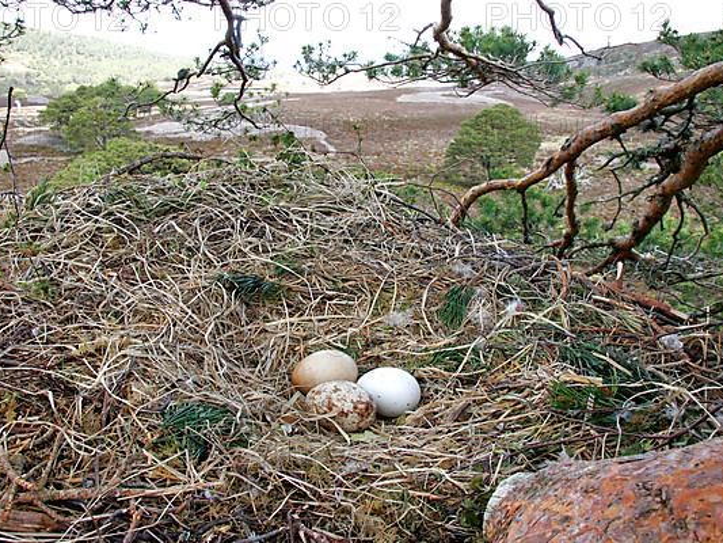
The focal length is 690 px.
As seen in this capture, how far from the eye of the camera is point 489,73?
337 cm

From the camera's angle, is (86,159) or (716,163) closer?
(716,163)

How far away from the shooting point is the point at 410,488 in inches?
72.2

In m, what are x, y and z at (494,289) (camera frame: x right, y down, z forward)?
(0.53, 0.07, 2.76)

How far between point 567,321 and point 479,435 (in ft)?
2.48

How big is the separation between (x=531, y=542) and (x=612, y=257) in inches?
96.1

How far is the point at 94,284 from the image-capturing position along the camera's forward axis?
257 cm

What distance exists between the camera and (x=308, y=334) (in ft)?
8.69

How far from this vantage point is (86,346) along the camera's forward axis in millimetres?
2151

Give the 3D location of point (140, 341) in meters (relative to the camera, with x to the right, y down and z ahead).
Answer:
(-0.73, 0.23, 2.27)

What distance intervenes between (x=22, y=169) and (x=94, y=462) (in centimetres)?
1081

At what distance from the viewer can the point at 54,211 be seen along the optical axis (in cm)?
298

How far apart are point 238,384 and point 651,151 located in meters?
2.00

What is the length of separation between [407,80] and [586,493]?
8.95 feet

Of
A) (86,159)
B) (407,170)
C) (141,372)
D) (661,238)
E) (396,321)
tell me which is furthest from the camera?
(407,170)

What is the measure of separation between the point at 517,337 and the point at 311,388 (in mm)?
764

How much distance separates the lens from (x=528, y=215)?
4272 millimetres

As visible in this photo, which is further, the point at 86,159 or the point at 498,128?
the point at 498,128

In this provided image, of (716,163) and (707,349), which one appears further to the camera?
(716,163)

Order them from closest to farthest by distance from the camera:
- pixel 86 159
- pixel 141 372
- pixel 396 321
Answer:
pixel 141 372 → pixel 396 321 → pixel 86 159

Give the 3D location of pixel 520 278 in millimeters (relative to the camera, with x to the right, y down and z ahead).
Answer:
(659, 31, 2889)

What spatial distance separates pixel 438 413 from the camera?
2.26m

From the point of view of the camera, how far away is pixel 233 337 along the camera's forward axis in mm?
2579
